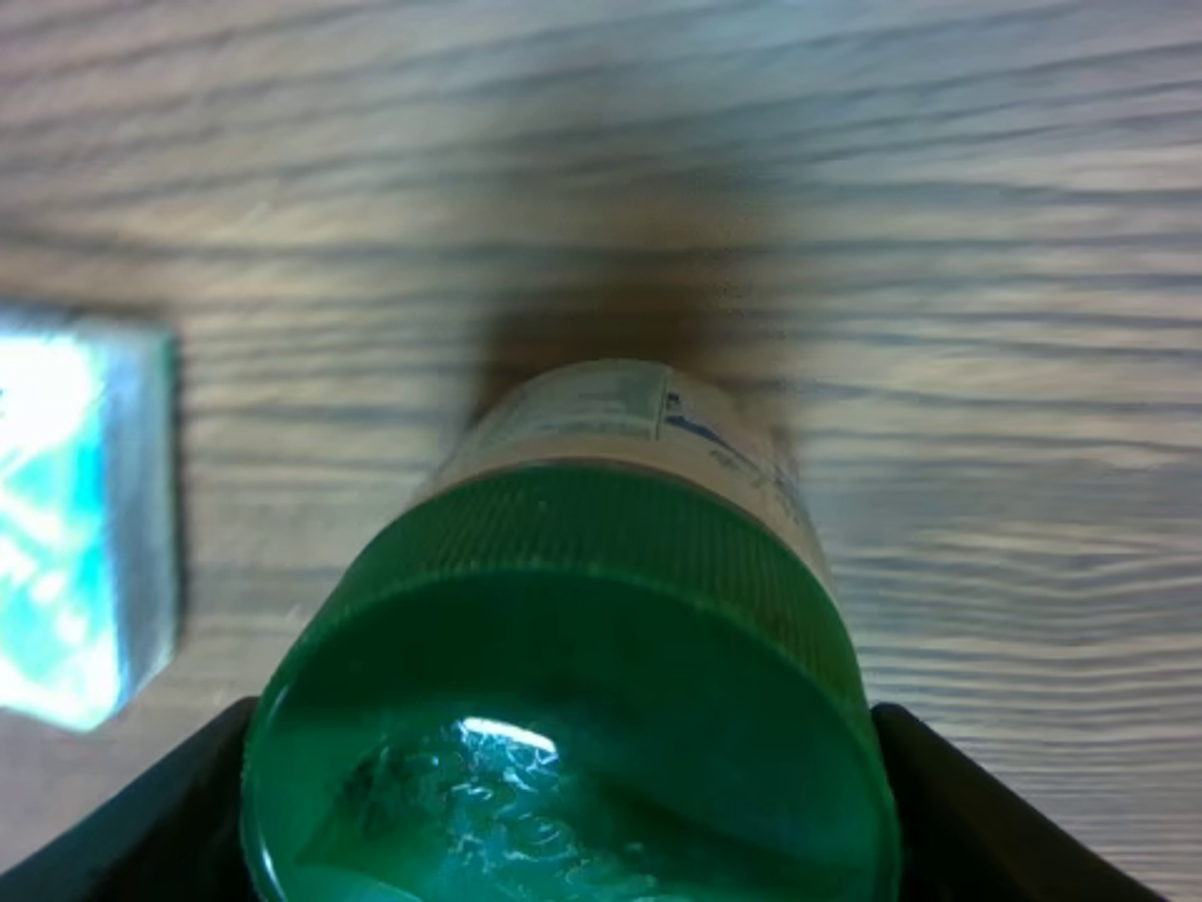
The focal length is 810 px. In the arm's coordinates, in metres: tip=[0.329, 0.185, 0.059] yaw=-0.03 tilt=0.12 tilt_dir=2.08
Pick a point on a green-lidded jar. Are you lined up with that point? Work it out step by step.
Green-lidded jar: at (562, 722)
Spot straight below the gripper: (613, 516)
Offset right in the picture ≈ -0.001 m
Offset up in the picture ≈ 0.021 m, ignoring height (the point only appears below the landing spot because of the viewpoint)
Picture right, in the arm's axes = (cos(yaw), sin(yaw)) = (cos(-0.03), sin(-0.03)) = (1.000, -0.030)
Picture up, in the arm's axes = (-sin(yaw), cos(yaw)) = (0.030, 1.000)
Move = offset right × picture right + offset up × picture up = -0.001 × (1.000, -0.030) + 0.021 × (0.030, 1.000) = (0.000, 0.021) m
Goal = tip + move = (0.329, 0.185) + (0.000, 0.021) = (0.329, 0.206) m
Length of the move = √(0.000² + 0.021²) = 0.021 m
Lined up (within 0.02 m)? 0.021 ≥ 0.02, so no
